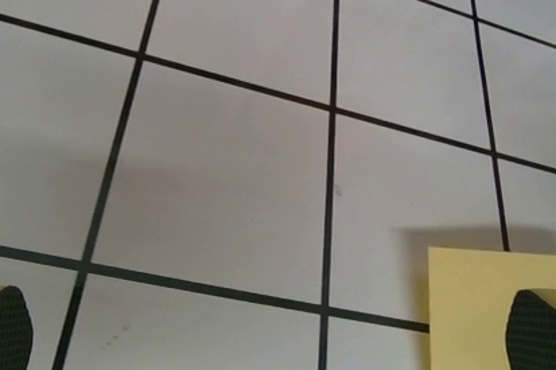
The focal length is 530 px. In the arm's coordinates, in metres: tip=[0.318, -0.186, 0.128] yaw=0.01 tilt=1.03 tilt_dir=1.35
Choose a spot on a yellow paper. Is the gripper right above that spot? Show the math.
Yellow paper: pixel (474, 284)
Spot straight below the gripper: (148, 368)
Offset right in the image ≈ 0.137 m
Offset up in the image ≈ 0.038 m
Image right, in the arm's axes = (cos(yaw), sin(yaw)) = (cos(0.01), sin(0.01)) = (1.000, 0.010)
Image up, in the arm's axes = (-sin(yaw), cos(yaw)) = (-0.010, 1.000)
Move = offset right × image right + offset up × image up = 0.137 × (1.000, 0.010) + 0.038 × (-0.010, 1.000) = (0.137, 0.039) m
Target = tip + move = (0.318, -0.186) + (0.137, 0.039) = (0.455, -0.147) m
Distance to move = √(0.137² + 0.039²) = 0.142 m
Lined up (within 0.02 m)? 0.142 ≥ 0.02, so no
